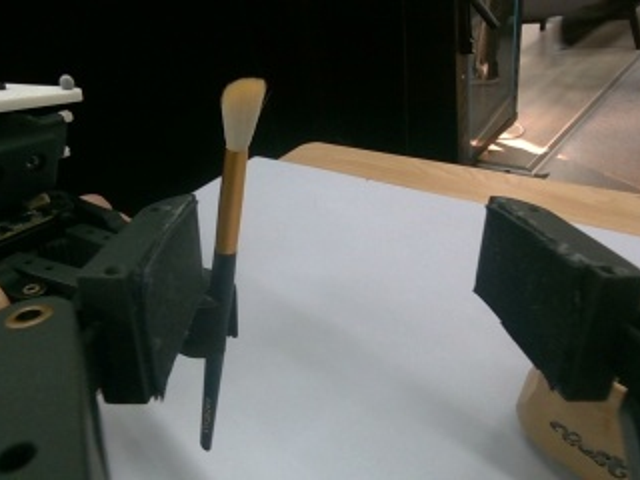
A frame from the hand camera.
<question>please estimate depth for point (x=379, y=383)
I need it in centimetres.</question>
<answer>Approx. 27.8 centimetres.</answer>
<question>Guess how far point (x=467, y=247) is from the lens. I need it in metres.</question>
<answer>Approx. 0.371 metres.</answer>
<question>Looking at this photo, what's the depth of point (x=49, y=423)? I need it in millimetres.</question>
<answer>Approx. 51 millimetres.</answer>
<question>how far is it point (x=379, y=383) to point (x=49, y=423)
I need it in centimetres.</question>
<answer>Approx. 24.7 centimetres.</answer>
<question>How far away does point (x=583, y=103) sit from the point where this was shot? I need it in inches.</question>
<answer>Approx. 83.9 inches.</answer>
